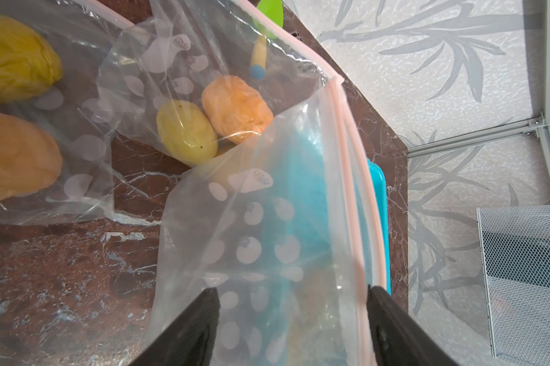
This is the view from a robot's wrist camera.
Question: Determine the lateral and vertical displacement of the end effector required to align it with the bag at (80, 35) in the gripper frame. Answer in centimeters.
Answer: The alignment correction needed for the bag at (80, 35) in the gripper's own frame is 22.4 centimeters to the left and 12.0 centimeters up.

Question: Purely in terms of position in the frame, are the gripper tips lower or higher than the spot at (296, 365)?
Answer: In the frame, the gripper tips appear higher than the spot at (296, 365).

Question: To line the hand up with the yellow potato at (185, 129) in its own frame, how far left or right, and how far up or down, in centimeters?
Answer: It's 10.6 centimeters to the left and 3.9 centimeters up in the gripper's frame.

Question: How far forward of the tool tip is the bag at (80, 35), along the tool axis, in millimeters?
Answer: 198 millimeters along the approach axis.

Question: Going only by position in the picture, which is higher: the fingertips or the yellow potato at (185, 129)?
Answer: The yellow potato at (185, 129) is higher in the picture.

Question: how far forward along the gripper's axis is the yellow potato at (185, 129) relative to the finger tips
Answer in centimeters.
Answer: 14.1 centimeters from the fingertips.

